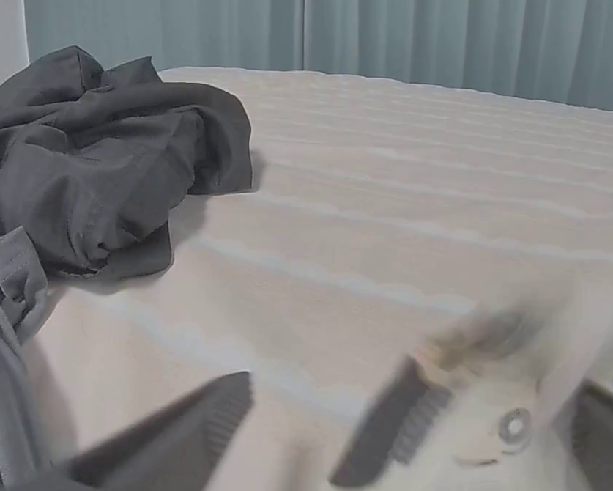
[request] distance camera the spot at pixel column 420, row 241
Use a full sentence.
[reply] From the lens, the spot at pixel column 420, row 241 is about 9.7 inches away.
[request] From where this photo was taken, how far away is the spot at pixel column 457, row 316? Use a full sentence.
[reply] The distance from the camera to the spot at pixel column 457, row 316 is 7.2 inches.
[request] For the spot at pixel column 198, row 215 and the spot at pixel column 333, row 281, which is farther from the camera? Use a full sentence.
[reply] In this photo, of the spot at pixel column 198, row 215 and the spot at pixel column 333, row 281, the more distant one is the spot at pixel column 198, row 215.
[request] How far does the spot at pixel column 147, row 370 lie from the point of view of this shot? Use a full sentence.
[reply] The spot at pixel column 147, row 370 has a depth from the camera of 6.5 inches.
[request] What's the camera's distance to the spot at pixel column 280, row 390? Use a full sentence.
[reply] From the lens, the spot at pixel column 280, row 390 is about 6.1 inches away.
